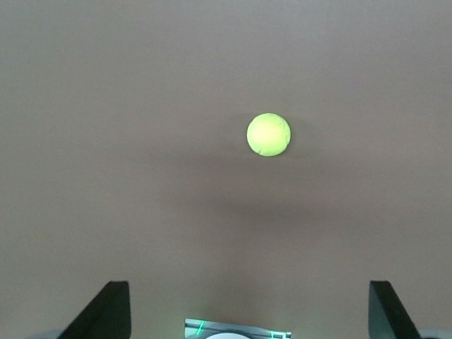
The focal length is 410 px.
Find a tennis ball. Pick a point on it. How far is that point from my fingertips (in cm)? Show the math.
Where the fingertips would meet: pixel (250, 287), depth ≈ 16.4 cm
Tennis ball: pixel (269, 134), depth ≈ 60.3 cm
Forward = object depth - fingertip depth = 60.3 - 16.4 = 43.9 cm
Right of the fingertips ≈ 0.0 cm
Down from the fingertips ≈ -6.2 cm
Total distance = √(forward² + right² + down²) = √(43.9² + 0.0² + (-6.2)²) = 44.3 cm
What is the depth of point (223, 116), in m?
0.646
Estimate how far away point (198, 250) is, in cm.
69.9
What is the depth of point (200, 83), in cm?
63.6
